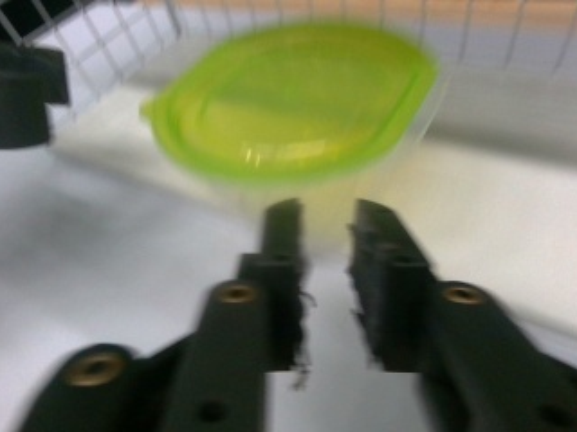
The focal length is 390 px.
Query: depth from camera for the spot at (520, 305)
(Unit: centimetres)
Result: 14.4 centimetres.
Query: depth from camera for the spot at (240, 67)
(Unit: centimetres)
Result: 17.2 centimetres.
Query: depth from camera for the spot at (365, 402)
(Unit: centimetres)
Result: 14.6 centimetres.
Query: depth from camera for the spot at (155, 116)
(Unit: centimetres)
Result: 14.8 centimetres.
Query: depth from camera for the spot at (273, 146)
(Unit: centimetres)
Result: 12.8 centimetres.
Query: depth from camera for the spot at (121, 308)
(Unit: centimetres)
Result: 19.2 centimetres.
